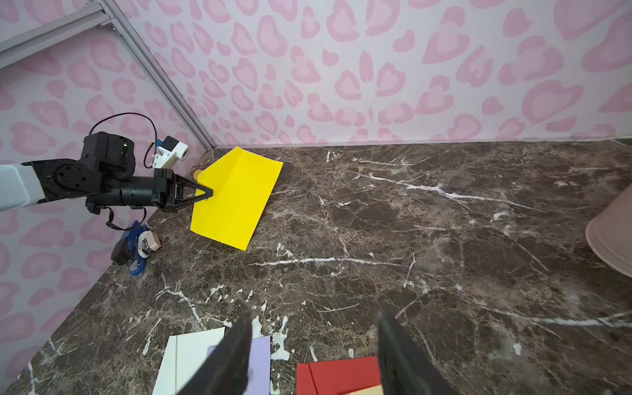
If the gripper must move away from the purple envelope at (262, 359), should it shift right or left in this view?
right
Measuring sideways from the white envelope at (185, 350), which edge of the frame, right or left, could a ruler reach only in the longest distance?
right
